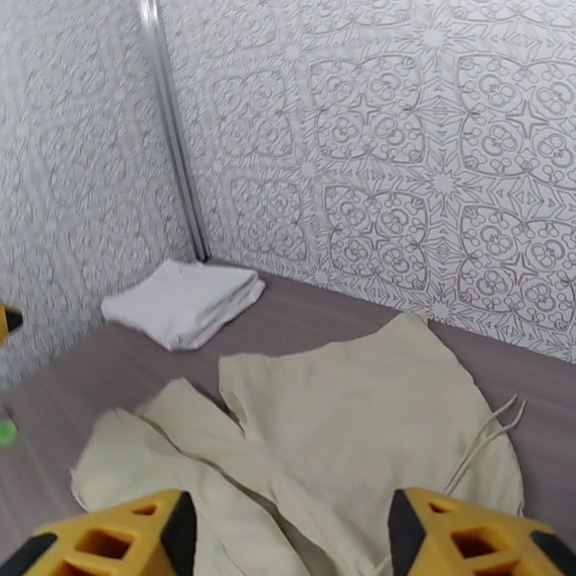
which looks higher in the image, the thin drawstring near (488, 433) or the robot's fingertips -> The thin drawstring near (488, 433).
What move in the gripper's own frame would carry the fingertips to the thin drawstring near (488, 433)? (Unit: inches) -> Right 8.4 in, down 9.6 in, forward 10.1 in.
